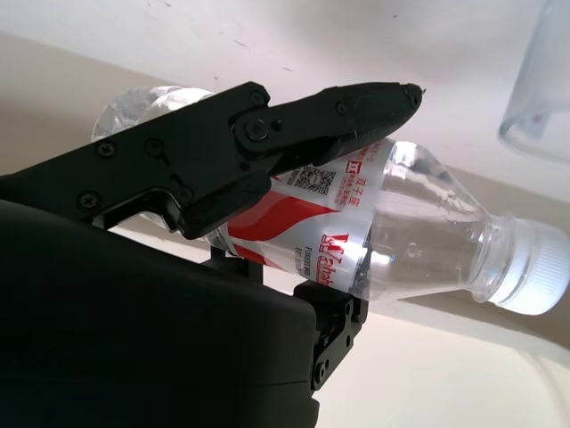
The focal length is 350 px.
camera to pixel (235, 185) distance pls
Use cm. 8.1
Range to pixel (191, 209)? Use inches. 3.0
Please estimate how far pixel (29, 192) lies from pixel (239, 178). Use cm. 4.0
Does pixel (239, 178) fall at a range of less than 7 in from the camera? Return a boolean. true
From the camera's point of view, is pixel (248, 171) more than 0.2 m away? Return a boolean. false
